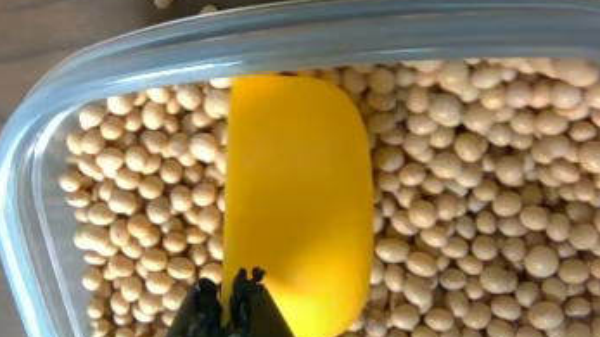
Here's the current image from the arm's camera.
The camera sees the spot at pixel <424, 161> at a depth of 5.8 in.
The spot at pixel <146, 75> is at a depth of 4.4 in.
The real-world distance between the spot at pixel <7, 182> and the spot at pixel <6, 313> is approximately 5.6 in.
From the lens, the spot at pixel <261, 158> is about 4.4 in away.
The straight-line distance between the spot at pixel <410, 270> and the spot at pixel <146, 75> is 3.5 in.
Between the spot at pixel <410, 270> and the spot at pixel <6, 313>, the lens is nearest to the spot at pixel <410, 270>.
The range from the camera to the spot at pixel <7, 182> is 4.9 in.
